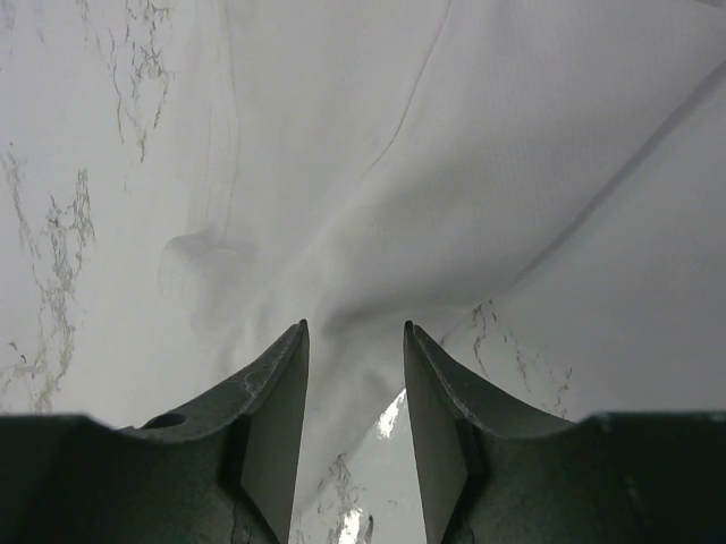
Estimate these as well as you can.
Question: Of the point at (365,334) and the point at (520,224), which lies nearer to the camera?
Answer: The point at (520,224)

Question: How far does the point at (338,298) lie from the point of view of this shot?
Answer: Around 179 mm

Question: i need the depth for the point at (135,81)
Answer: Around 258 mm

